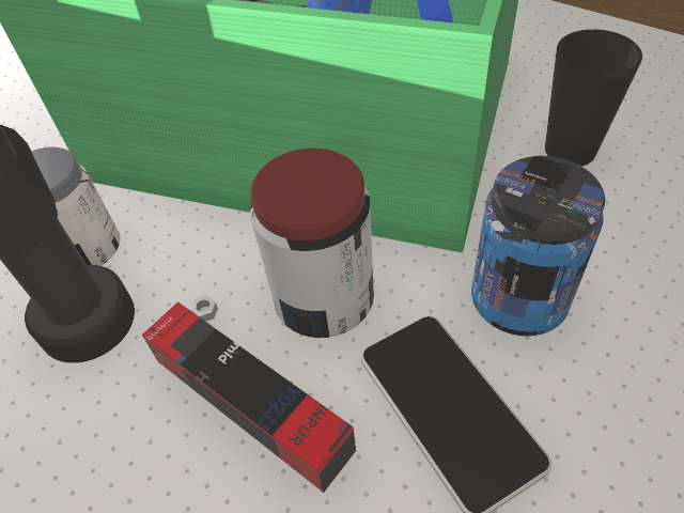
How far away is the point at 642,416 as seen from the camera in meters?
0.460

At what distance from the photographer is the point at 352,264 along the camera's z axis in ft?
1.488

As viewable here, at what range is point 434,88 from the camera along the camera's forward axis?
438 millimetres

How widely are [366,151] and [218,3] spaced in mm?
156

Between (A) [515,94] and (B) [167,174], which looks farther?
(A) [515,94]

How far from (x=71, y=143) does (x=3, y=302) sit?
0.167 m

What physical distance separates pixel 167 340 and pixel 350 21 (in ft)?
0.879

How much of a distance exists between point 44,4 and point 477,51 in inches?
13.27

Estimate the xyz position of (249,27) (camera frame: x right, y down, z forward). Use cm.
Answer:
(-6.6, -16.4, 44.5)

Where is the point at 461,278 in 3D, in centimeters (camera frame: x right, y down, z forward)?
(10.5, 1.9, 54.9)

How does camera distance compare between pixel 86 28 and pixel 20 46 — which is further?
pixel 20 46

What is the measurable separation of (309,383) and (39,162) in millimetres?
291

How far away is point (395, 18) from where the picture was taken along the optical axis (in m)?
0.414

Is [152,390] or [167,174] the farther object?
[167,174]

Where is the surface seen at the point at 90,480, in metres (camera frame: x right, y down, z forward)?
(-0.185, 0.164, 0.457)

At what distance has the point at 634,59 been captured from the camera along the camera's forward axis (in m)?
0.555

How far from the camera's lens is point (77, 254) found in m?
0.481

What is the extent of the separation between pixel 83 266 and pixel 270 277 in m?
0.149

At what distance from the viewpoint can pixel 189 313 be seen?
490mm

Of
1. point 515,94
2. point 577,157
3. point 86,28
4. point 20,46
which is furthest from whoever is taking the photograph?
point 515,94

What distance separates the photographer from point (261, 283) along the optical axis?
55.9 centimetres

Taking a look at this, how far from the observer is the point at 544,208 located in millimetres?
419

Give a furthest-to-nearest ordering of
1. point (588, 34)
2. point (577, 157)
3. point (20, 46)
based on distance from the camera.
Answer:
point (577, 157)
point (588, 34)
point (20, 46)
